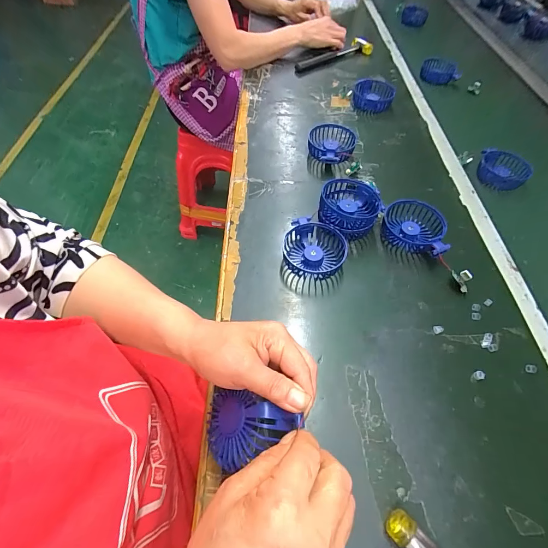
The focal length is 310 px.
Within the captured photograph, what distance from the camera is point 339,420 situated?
337 millimetres

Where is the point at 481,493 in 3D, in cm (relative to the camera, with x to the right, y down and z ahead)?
(20.0, 21.1, 29.7)

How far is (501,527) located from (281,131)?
65.3cm

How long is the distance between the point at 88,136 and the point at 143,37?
1081 mm

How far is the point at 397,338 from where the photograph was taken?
1.277 ft

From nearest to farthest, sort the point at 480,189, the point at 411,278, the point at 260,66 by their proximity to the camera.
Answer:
the point at 411,278 → the point at 480,189 → the point at 260,66

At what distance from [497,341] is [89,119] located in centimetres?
205.7

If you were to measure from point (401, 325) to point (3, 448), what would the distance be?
38.7 cm

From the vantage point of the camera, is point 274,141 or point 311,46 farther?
point 311,46

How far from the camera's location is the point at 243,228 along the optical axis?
0.484 m

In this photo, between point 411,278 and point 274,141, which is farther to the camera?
point 274,141

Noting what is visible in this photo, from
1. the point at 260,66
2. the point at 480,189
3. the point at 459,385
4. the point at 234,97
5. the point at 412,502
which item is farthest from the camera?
the point at 234,97

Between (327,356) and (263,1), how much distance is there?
1.019 meters

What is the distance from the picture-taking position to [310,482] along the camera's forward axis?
193mm

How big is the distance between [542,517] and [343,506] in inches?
9.44

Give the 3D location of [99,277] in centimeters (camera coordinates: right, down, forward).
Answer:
(-17.6, 0.3, 31.6)

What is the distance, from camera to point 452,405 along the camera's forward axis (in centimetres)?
34.6

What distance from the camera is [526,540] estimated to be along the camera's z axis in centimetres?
27.8

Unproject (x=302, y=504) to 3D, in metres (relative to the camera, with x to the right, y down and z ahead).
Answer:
(0.016, 0.132, 0.179)

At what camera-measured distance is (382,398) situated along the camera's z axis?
349 millimetres

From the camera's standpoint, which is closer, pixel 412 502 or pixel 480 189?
pixel 412 502

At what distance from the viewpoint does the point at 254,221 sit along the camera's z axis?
1.621 feet

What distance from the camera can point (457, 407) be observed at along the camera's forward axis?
34.3cm
